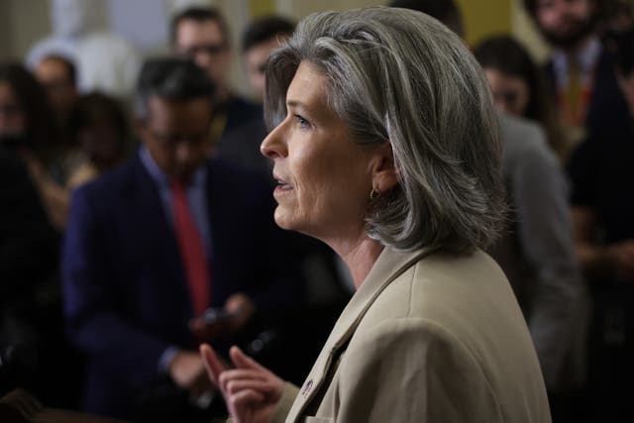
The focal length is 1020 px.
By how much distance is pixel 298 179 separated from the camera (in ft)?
5.41

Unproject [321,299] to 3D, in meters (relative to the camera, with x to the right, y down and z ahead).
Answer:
(0.02, 0.33, 3.84)

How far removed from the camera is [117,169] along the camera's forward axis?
313 centimetres

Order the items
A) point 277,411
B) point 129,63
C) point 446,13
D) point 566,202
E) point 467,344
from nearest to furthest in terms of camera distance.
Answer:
point 467,344 → point 277,411 → point 446,13 → point 566,202 → point 129,63

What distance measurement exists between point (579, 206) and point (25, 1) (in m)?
5.92

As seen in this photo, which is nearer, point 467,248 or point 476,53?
point 467,248

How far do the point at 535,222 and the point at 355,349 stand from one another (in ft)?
5.08

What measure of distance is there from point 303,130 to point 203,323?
1304 millimetres

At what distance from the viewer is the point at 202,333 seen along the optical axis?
112 inches

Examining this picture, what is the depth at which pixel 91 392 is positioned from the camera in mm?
3115

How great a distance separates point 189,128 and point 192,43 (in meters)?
1.61

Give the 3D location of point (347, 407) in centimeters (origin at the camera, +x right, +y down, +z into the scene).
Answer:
(4, 27, 139)

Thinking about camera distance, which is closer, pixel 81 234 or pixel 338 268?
pixel 81 234

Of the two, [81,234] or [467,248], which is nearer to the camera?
[467,248]

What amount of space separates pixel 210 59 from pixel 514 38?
1640 mm

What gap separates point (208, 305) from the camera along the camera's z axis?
308cm

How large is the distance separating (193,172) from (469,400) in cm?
192

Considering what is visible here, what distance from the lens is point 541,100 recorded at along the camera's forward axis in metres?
3.62

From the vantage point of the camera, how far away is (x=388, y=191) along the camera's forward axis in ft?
5.32

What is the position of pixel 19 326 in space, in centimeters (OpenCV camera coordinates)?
(-100, 39, 342)

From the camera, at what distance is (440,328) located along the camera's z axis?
4.47ft

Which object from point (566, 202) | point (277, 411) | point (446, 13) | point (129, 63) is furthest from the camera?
point (129, 63)

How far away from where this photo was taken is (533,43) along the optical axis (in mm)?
5801
